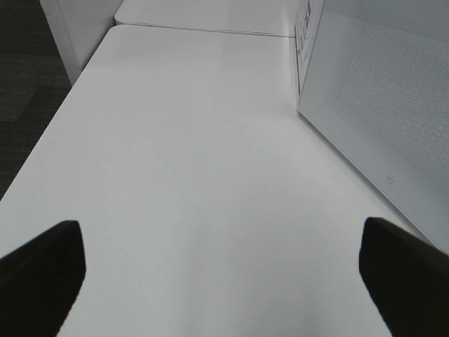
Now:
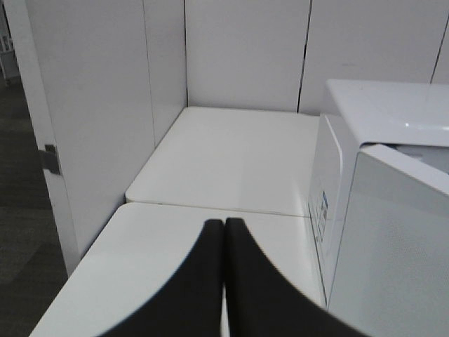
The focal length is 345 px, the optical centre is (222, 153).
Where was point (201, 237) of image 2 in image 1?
on the gripper
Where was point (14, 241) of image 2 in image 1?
[10, 84]
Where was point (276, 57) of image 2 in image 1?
out of view
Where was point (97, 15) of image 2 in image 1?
out of view
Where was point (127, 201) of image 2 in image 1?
[116, 23]
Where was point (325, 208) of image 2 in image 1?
[308, 16]
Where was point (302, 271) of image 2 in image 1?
[282, 80]
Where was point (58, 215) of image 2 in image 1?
[54, 25]
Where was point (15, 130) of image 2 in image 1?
out of view
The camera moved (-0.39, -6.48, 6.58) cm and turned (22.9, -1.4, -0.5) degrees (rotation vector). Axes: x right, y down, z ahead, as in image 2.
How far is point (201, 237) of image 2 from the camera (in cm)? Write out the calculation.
Same point in image 1: it moves with the camera, so can't triangulate
Estimated depth ≈ 10.1 cm
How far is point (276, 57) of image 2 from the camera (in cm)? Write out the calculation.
Same point in image 1: out of view, so can't triangulate
Estimated depth ≈ 108.5 cm
